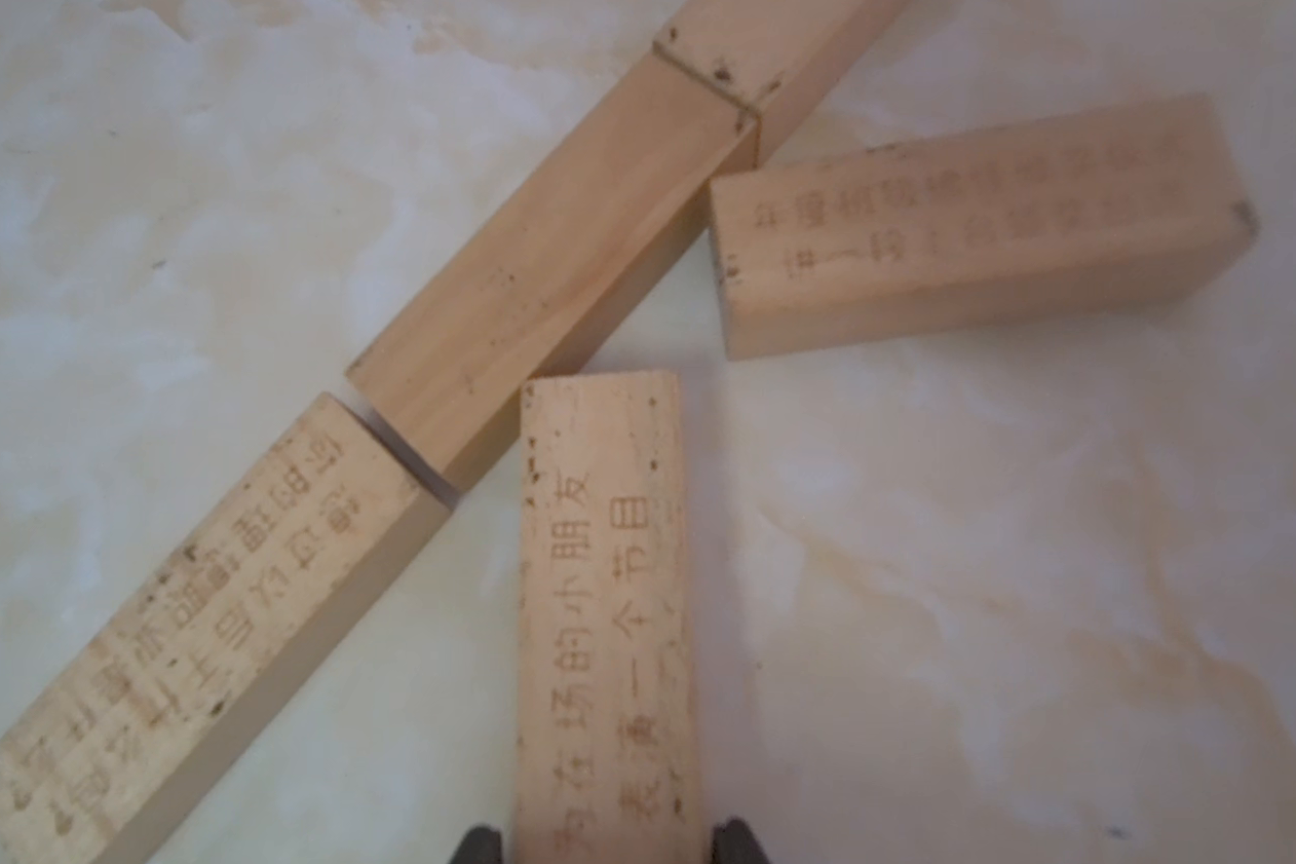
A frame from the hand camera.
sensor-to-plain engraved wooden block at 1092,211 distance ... 4.0 in.
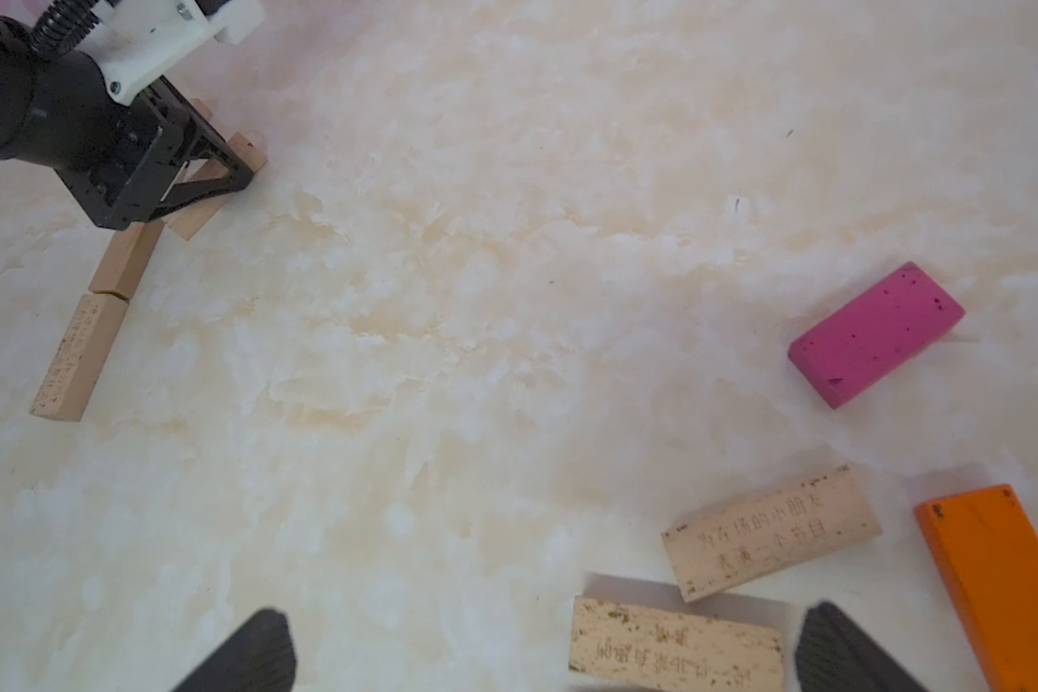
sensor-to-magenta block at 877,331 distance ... 9.1 in.
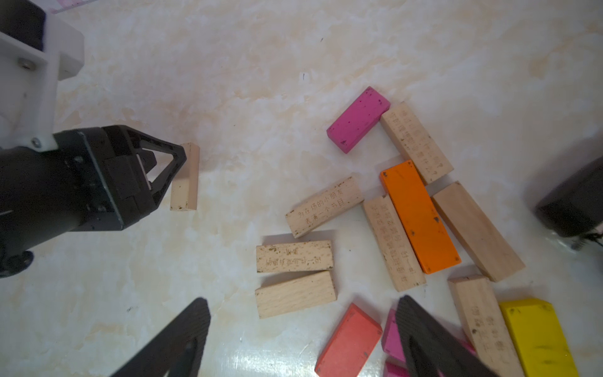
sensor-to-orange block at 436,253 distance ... 6.9 in.
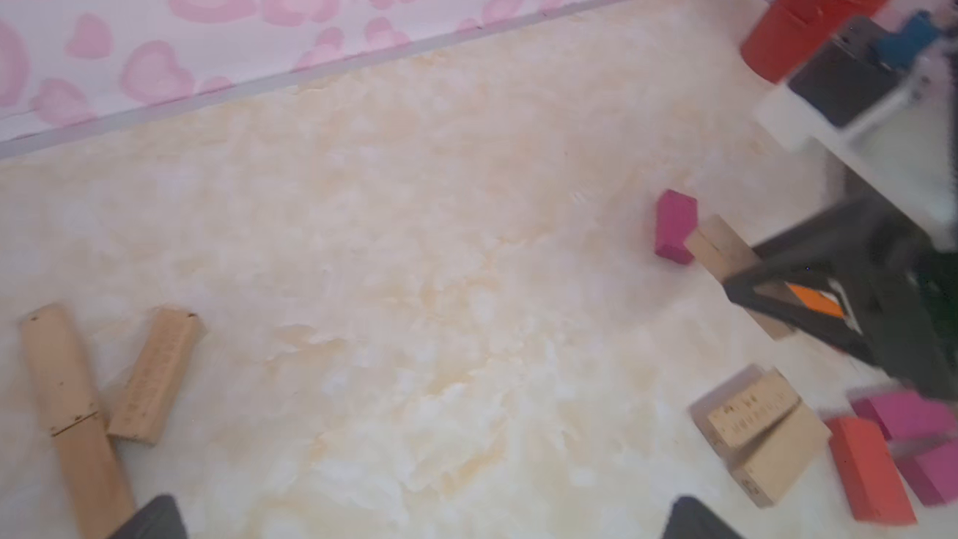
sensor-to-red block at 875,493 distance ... 12.3 in.
